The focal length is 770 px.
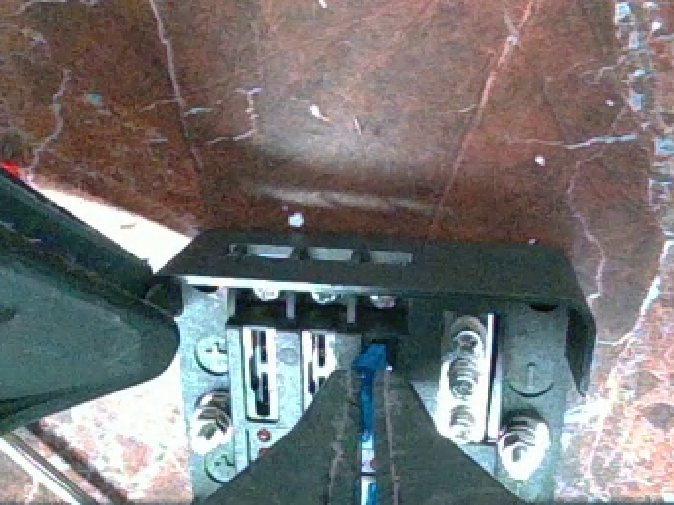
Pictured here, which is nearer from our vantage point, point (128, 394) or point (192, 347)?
point (192, 347)

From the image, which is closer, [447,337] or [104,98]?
[447,337]

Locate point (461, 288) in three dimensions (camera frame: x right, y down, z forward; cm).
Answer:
(2.3, 0.7, 14.2)

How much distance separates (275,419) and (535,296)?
6.2 centimetres

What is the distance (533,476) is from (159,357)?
8.4 cm

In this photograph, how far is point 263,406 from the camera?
6.42 inches

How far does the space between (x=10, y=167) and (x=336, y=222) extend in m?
0.08

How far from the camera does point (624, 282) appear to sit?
16.7 cm

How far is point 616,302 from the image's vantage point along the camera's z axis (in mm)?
168

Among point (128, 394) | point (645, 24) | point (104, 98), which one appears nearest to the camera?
point (645, 24)

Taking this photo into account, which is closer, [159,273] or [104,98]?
[159,273]

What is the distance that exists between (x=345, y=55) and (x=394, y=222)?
37 millimetres

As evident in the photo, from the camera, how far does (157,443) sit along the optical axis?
0.663 ft

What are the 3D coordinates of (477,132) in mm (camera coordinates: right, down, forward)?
(29, -25, 161)

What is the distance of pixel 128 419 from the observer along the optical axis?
201mm

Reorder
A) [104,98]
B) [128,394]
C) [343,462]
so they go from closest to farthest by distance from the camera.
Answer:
1. [343,462]
2. [104,98]
3. [128,394]

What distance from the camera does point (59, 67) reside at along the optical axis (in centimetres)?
17.2

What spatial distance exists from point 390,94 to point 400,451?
0.09 m

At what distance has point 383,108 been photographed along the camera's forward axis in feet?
0.54

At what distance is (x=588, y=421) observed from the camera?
179 mm

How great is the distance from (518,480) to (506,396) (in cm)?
2.0

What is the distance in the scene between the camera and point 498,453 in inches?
6.34

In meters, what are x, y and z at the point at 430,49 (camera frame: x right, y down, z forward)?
(0.019, -0.041, 0.158)
